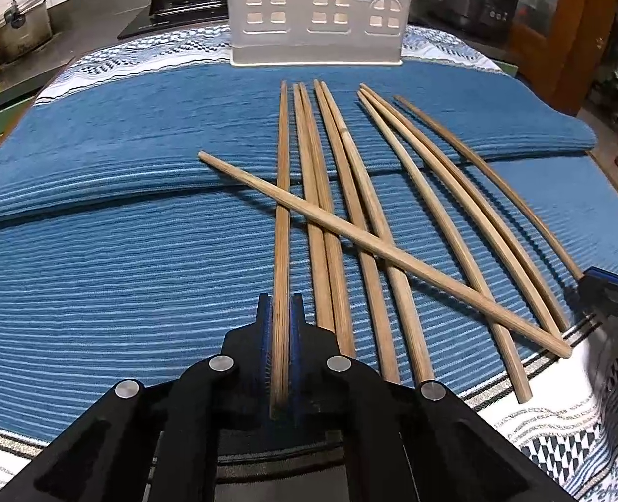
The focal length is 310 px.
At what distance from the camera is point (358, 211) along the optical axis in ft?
0.517

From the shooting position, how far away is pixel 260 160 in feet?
0.568

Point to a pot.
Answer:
(24,26)

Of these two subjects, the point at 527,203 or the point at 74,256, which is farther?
the point at 527,203

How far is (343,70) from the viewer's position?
265 millimetres

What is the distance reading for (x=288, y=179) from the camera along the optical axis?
0.553 ft

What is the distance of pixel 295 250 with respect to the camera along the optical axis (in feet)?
0.498

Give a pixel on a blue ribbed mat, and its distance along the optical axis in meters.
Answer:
[91,262], 0.135 meters

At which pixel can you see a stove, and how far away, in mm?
(188, 1), 530 mm

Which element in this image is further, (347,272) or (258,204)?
(258,204)

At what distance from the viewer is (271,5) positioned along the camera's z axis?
0.689 feet

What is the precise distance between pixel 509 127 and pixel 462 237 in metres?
0.154

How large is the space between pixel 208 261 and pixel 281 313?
0.153 ft

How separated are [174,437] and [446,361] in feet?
0.379

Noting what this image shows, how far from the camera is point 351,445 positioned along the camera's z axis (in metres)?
0.061

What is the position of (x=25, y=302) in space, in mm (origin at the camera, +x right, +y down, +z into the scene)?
(-157, 34, 114)

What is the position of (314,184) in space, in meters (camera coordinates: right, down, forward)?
(0.003, -0.036, 0.165)

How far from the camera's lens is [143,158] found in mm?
160

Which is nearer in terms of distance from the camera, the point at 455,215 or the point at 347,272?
the point at 347,272

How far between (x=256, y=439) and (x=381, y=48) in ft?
1.138
